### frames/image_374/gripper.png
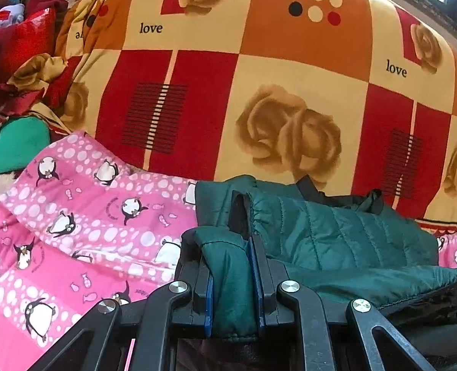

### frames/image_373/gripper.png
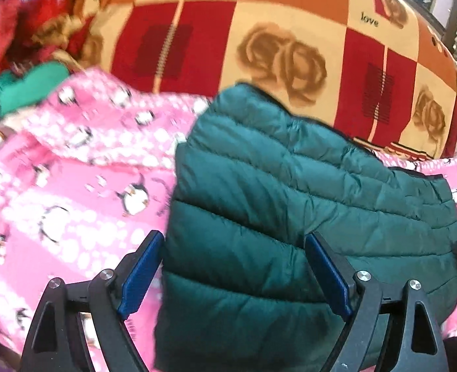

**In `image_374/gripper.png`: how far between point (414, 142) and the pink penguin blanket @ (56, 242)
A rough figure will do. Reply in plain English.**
Point (414, 142) and the pink penguin blanket @ (56, 242) are 683mm apart.

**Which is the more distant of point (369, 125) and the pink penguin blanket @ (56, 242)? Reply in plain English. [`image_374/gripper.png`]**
Between point (369, 125) and the pink penguin blanket @ (56, 242), the one lying at greater depth is point (369, 125).

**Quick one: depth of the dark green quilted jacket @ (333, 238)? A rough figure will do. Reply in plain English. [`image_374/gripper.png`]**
The camera's distance to the dark green quilted jacket @ (333, 238) comes out to 283mm.

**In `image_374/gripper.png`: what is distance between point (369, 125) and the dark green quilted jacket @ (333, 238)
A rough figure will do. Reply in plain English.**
Measured point to point, point (369, 125) and the dark green quilted jacket @ (333, 238) are 255mm apart.

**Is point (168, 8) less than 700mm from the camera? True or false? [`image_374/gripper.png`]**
true

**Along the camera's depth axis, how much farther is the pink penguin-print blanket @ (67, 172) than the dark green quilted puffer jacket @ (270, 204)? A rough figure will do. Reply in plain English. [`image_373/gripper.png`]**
From the camera, the pink penguin-print blanket @ (67, 172) is more distant than the dark green quilted puffer jacket @ (270, 204) by 96mm.

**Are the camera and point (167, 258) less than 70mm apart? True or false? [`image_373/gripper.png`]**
false

